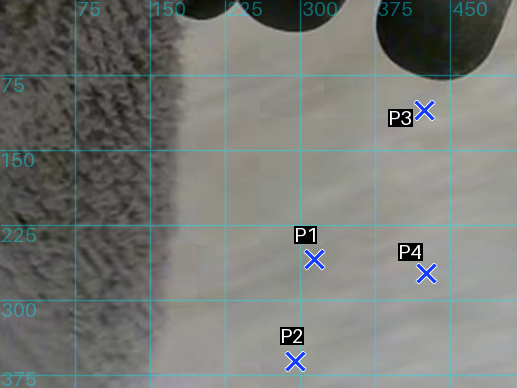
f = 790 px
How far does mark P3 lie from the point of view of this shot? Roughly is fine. 571 mm.
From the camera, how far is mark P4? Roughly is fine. 555 mm.
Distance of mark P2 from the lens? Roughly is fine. 572 mm.
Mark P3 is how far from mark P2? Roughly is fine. 199 mm.
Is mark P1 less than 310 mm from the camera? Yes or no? No.
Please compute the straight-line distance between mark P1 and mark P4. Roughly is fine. 77 mm.
